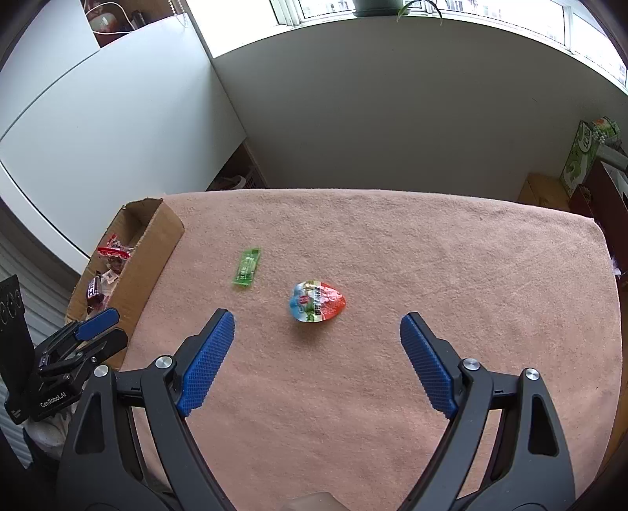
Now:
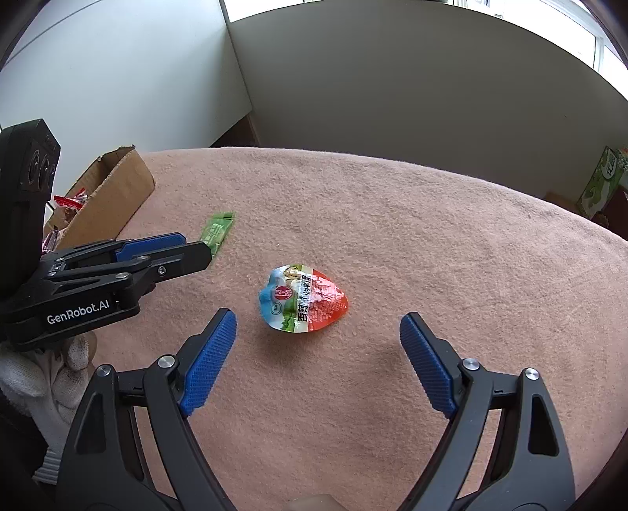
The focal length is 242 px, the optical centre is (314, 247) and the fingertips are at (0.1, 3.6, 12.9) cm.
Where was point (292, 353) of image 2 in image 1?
[313, 335]
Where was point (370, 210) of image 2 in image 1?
[355, 235]
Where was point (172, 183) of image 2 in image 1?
[200, 225]
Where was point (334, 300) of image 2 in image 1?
[336, 299]
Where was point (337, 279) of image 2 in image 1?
[337, 286]
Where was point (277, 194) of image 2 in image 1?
[288, 229]
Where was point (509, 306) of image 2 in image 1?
[458, 290]
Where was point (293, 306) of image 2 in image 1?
[311, 306]
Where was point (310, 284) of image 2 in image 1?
[319, 292]
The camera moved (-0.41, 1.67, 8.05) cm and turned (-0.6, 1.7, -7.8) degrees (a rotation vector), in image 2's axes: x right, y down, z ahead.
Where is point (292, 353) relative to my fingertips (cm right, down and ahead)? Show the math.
Same point in image 1: (313, 335)
Lens distortion: small
With the camera's turn undone = (313, 335) rotated by (0.6, -1.7, 7.8) degrees = (294, 331)
Shift in y = 331 - 353 = -22 px
Pixels from centre = 331 - 247 = 84 px
Depth = (focal length * move down - pixels from centre * move ahead) / shift = (242 * 1.67 - 84 * 8.05) / (-22) = (404.14 - 676.2) / (-22) = -272.06 / (-22) = 12.4 cm
Right of the camera ≈ -1.3 cm
Down from the camera ≈ 5.8 cm
Offset = (right, down, depth) - fingertips = (-1.3, 5.8, 12.4) - (0.1, 3.6, 12.9) = (-1.4, 2.2, -0.5) cm
Between the fingers? no
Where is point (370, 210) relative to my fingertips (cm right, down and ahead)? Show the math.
Same point in image 1: (355, 235)
Lens distortion: small
With the camera's turn undone = (355, 235) rotated by (0.6, -1.7, 7.8) degrees = (349, 238)
Shift in y = 238 - 210 = 28 px
Pixels from centre = 238 - 247 = -9 px
Depth = (focal length * move down - pixels from centre * move ahead) / shift = (242 * 1.67 - (-9) * 8.05) / 28 = (404.14 - (-72.45)) / 28 = 476.59 / 28 = 17.0 cm
Right of the camera = (x - centre x) * depth / focal length = (370 - 314) * 17.0 / 242 = 3.9 cm
Down from the camera = (y - centre y) * depth / focal length = (210 - 247) * 17.0 / 242 = -2.6 cm
Offset = (right, down, depth) - fingertips = (3.9, -2.6, 17.0) - (0.1, 3.6, 12.9) = (3.8, -6.2, 4.1) cm
Between the fingers? no
